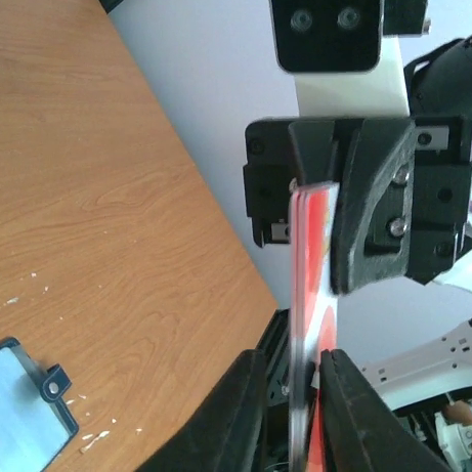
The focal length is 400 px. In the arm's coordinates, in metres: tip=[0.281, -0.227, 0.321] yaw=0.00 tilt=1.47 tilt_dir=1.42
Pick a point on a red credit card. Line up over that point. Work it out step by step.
Red credit card: pixel (312, 315)
Where the gripper would land: (291, 374)
Offset right in the picture ≈ -0.013 m (as if seen from straight overhead; perspective puts the point's pixel right of the landing spot)
Offset up in the picture ≈ 0.000 m
Picture right, in the arm's axes = (cos(yaw), sin(yaw)) = (cos(0.00), sin(0.00)) = (1.000, 0.000)
Picture up, in the arm's axes = (-sin(yaw), cos(yaw)) = (0.000, 1.000)
Move = offset right × picture right + offset up × picture up = -0.013 × (1.000, 0.000) + 0.000 × (0.000, 1.000) = (-0.013, 0.000) m
Goal = tip + move = (0.281, -0.227) + (-0.013, 0.000) = (0.268, -0.227) m
Distance to move = √((-0.013)² + 0.000²) = 0.013 m
Lined up already (within 0.02 m)? 0.013 < 0.02, so yes
